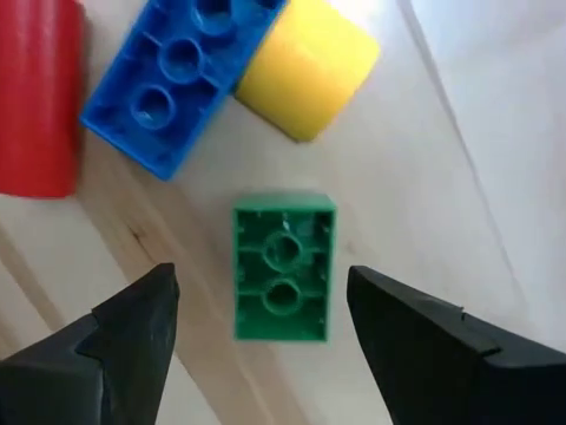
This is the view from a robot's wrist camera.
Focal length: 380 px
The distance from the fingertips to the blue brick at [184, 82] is 6 cm.
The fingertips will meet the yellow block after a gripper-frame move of 1 cm to the right, 6 cm up and 2 cm forward.
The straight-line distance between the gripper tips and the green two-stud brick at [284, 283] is 2 cm.
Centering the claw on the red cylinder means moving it 7 cm to the left and 5 cm up.
